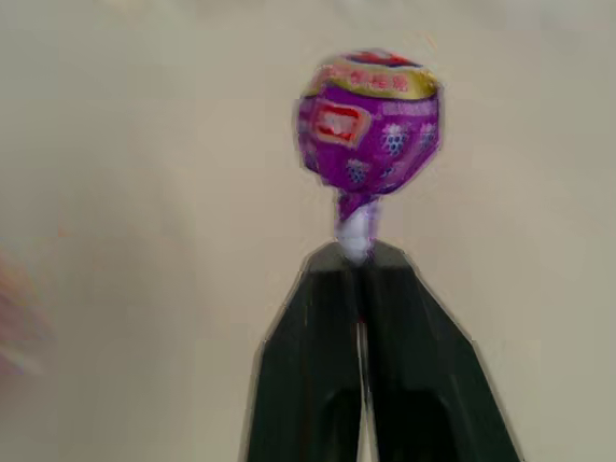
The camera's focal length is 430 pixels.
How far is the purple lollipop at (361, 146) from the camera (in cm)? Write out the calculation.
Physical size ≈ 2.6 cm
Endpoints: (298, 105), (411, 179)
Apparent size = √((411 - 298)² + (179 - 105)²) = 135 px
Distance from the camera = focal length × physical size / apparent size = 430 × 2.6 / 135 = 8.3 cm
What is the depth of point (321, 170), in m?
0.084
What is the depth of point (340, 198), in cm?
8.6
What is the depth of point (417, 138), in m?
0.079
